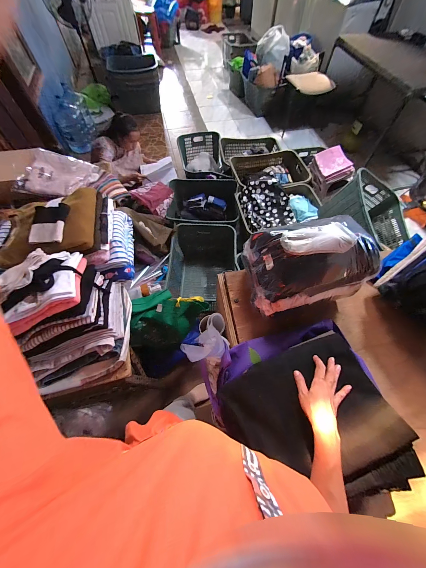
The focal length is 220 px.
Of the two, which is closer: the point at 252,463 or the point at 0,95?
the point at 252,463

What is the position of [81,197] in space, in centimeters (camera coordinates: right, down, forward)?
(-48.3, -32.0, 82.2)

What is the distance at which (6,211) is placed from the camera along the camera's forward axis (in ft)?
3.292

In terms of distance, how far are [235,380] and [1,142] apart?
7.396 ft

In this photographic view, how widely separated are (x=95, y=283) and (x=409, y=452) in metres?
0.882

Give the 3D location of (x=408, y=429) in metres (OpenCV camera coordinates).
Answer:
(0.356, 0.265, 0.402)

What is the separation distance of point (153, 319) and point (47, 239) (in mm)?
570

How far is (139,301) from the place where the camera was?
3.618 ft

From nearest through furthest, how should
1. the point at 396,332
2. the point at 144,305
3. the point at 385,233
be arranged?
the point at 396,332, the point at 144,305, the point at 385,233

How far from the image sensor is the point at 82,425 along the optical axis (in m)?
0.941

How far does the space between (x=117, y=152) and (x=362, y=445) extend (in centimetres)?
223.3

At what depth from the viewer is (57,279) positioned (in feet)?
2.043

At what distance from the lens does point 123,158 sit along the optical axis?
6.184 feet

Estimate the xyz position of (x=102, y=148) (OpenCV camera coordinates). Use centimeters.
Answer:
(-84.3, -103.6, 169.9)

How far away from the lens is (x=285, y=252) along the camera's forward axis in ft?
1.786

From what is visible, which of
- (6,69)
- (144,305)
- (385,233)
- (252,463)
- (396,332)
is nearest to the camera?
(252,463)

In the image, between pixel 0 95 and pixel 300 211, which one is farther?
pixel 0 95

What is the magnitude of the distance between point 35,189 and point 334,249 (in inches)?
49.70

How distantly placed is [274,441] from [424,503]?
38.1cm

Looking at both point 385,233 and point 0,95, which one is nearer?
point 385,233

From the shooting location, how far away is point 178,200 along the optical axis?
6.046 feet

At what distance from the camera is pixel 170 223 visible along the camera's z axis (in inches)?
59.69

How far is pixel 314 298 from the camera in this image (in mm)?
588
